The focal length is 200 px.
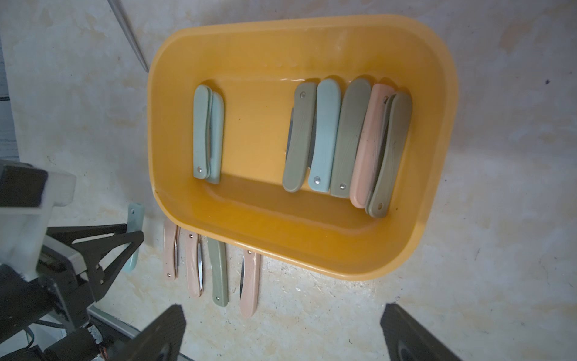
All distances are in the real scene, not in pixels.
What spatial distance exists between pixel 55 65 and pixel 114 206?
248mm

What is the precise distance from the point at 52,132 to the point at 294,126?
1.592 feet

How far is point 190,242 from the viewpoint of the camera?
0.911ft

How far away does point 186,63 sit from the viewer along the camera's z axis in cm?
19.9

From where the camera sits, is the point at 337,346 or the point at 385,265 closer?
the point at 385,265

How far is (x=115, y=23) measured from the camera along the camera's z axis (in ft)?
0.951

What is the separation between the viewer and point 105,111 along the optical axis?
1.059 feet

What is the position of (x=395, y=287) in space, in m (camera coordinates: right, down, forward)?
(0.107, 0.100, 0.203)

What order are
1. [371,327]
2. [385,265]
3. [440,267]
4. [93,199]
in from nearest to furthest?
[385,265] → [440,267] → [371,327] → [93,199]

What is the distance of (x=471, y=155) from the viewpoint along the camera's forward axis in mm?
171

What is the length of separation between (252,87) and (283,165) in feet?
0.279

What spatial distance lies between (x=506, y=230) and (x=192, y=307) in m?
0.383

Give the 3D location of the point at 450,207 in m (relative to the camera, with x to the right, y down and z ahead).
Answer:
(0.142, 0.022, 0.180)

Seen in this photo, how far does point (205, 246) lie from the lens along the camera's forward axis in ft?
0.915

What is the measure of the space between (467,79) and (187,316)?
0.434 meters

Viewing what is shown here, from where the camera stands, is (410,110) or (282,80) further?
(282,80)

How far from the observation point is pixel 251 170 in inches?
9.38

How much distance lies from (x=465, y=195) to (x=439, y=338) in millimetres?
132

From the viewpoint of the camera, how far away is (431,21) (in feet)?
0.557

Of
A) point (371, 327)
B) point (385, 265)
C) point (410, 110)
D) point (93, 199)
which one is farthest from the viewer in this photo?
point (93, 199)

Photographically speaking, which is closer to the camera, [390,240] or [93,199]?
[390,240]

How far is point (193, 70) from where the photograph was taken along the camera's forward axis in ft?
0.684

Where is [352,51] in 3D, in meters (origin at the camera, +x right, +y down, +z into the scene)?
(0.047, -0.088, 0.155)
